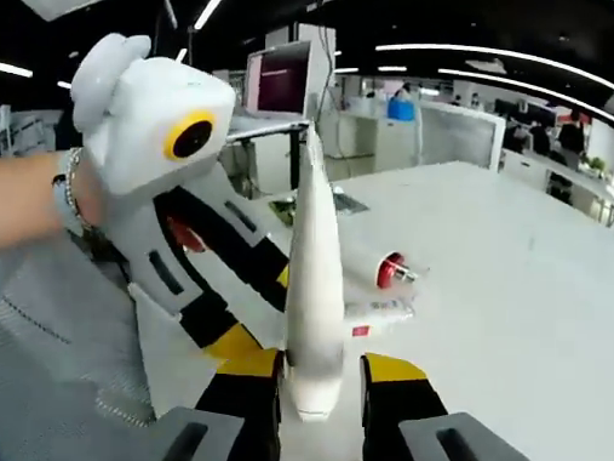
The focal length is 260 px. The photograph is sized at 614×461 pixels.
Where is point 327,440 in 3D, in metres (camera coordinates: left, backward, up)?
(-0.012, -0.134, -0.146)

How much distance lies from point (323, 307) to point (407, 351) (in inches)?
6.15

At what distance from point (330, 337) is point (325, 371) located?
0.019m

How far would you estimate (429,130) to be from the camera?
1.076 meters

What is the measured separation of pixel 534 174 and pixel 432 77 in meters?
4.350

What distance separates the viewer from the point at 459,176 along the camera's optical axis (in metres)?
0.707

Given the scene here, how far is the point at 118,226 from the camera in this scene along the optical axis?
0.104 metres

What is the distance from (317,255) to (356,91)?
5.682 meters

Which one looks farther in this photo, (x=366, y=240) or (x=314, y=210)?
(x=366, y=240)

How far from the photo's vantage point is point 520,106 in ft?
10.716

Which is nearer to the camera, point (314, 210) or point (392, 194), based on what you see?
point (314, 210)

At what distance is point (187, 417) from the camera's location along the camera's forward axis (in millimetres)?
49

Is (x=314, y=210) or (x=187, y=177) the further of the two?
(x=187, y=177)

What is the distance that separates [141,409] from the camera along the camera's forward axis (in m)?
0.139

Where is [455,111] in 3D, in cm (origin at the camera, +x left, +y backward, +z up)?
(-64.7, -89.8, 53.2)

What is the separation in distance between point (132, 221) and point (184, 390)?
147mm

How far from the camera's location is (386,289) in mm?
274

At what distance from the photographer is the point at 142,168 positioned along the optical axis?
0.092m

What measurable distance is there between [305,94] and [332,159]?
10.554 feet

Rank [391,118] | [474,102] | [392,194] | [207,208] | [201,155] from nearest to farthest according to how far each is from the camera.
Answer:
[201,155], [207,208], [392,194], [391,118], [474,102]

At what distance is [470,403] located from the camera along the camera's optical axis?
14.1 centimetres

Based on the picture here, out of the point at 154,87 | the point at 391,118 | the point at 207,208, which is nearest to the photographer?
the point at 154,87

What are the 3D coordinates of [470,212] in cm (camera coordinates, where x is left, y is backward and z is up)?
(-34.5, -46.2, 3.9)
